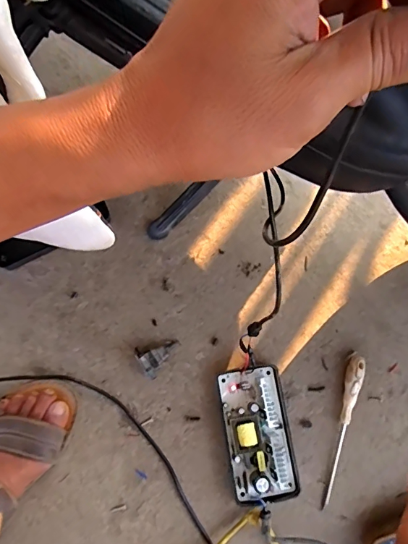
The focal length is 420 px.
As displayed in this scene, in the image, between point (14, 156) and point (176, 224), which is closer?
point (14, 156)

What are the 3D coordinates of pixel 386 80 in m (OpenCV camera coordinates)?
(0.066, -0.069, 0.151)

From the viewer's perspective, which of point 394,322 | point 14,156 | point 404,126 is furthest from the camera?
point 394,322

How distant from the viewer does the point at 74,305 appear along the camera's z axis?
606 mm

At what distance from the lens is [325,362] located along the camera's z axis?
60.9 centimetres

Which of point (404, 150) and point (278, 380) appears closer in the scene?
point (404, 150)

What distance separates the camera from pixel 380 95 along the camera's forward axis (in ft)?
1.154

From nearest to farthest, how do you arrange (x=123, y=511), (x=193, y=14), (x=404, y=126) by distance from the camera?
(x=193, y=14)
(x=404, y=126)
(x=123, y=511)

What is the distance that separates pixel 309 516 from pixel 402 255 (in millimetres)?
402

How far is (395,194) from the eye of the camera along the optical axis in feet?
1.484

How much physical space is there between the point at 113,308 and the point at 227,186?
258 millimetres

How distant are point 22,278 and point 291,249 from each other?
1.333ft

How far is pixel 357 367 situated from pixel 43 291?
0.460m

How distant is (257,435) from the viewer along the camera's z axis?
54.9 cm

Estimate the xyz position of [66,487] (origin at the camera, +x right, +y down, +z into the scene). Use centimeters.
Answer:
(-18.0, 28.1, 54.6)

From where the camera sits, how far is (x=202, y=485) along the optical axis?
0.560m

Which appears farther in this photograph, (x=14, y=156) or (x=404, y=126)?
(x=404, y=126)

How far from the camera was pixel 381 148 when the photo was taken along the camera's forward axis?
37.1 centimetres

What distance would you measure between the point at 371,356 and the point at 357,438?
0.116 meters

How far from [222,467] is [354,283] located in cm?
32.7

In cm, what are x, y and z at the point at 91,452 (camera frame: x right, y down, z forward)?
(-15.1, 24.2, 56.1)

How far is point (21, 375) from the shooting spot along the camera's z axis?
56.4 cm

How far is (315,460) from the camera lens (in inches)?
22.65
